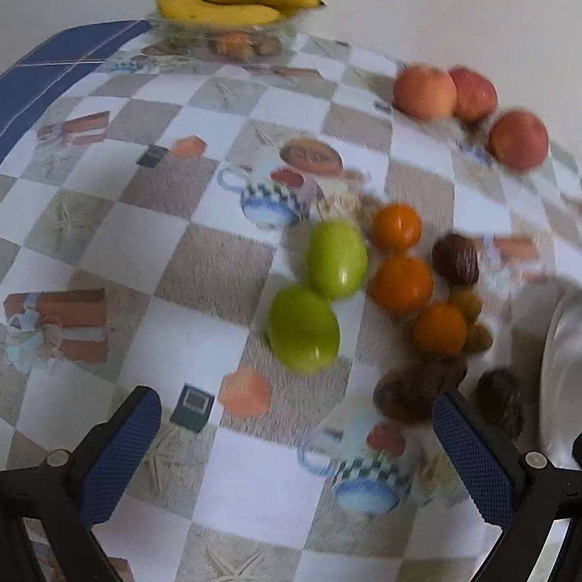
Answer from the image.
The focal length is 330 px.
[request] In this image, which is closer: the orange @ (x=401, y=284) or the green fruit @ (x=304, y=337)? Tell me briefly.
[reply] The green fruit sits closer.
[request] Please work out how wide the green fruit @ (x=304, y=337) is. I need it in cm. Tell me briefly.
[reply] 3.8 cm, roughly.
[request] how far is the dark brown fruit @ (x=455, y=253) from the orange @ (x=401, y=284) in real life
I need it in cm. Tell me briefly.
[reply] 5.8 cm or so.
